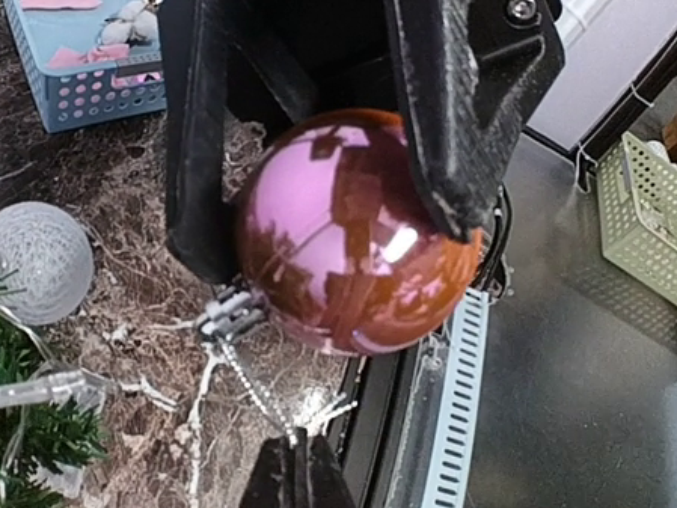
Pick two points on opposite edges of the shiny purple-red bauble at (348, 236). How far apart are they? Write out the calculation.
Physical span ≈ 4.6 cm
Edge pixels: (279, 139), (421, 338)
Span in pixels = √((421 − 279)² + (338 − 139)²) = 244 px
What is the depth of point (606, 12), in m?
0.57
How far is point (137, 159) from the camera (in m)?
0.45
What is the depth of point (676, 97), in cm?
310.4
